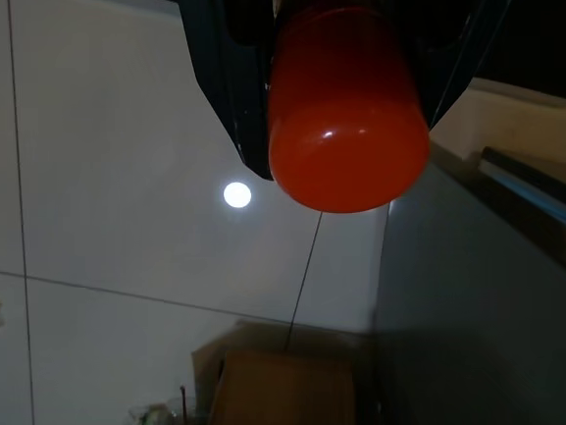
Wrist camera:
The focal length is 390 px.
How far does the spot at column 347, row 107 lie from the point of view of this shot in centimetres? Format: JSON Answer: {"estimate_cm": 5.9}
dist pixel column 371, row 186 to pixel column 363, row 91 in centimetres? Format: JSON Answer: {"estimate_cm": 1.7}
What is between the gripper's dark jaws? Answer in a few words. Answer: A smooth, rounded red-orange object
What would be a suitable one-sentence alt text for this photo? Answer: A dark gripper holds a glossy red-orange object above a pale tiled floor with a brown box at the bottom.
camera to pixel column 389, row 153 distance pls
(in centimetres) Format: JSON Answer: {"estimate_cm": 6.2}
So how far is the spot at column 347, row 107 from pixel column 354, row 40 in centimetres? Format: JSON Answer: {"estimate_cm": 1.4}
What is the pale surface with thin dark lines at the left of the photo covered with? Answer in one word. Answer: Tiles
